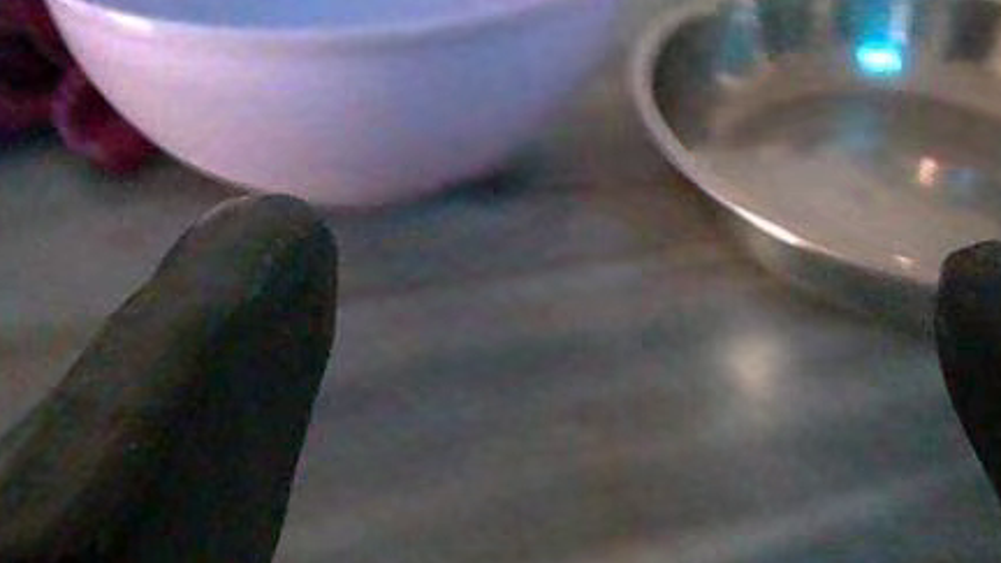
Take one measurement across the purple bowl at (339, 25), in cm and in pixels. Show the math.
Actual size ≈ 12.3 cm
Opposite edges: (56, 25), (615, 25)
Size in the image = 615 - 56 = 559 px
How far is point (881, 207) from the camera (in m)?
0.24
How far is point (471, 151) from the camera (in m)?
0.22
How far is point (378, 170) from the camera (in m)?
0.22
